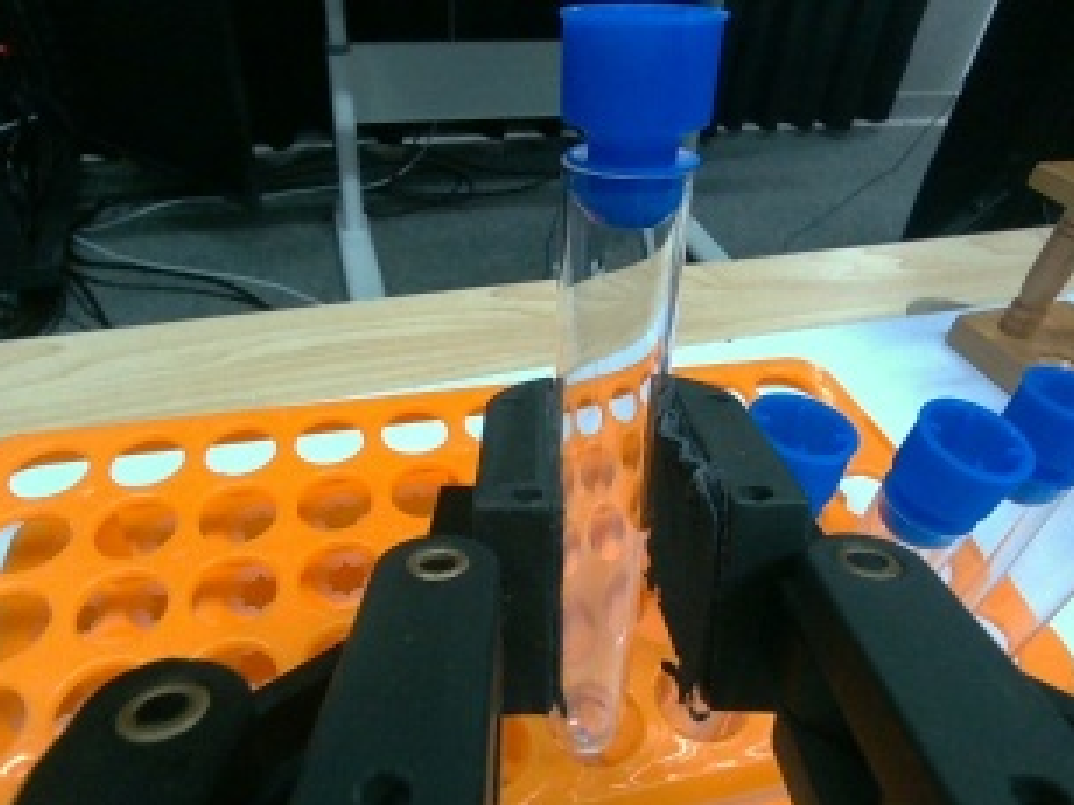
<question>Which horizontal direction does the orange rack at 173,537 take toward the blue cap at 963,456 in this image, right or left?</question>
<answer>right</answer>
<question>To be at the orange rack at 173,537, must the blue cap at 963,456 go farther from the camera or closer to it?</question>
<answer>farther</answer>
<question>Hey, can you tell me if the blue cap at 963,456 is wider than 3 centimetres?</question>
<answer>no</answer>
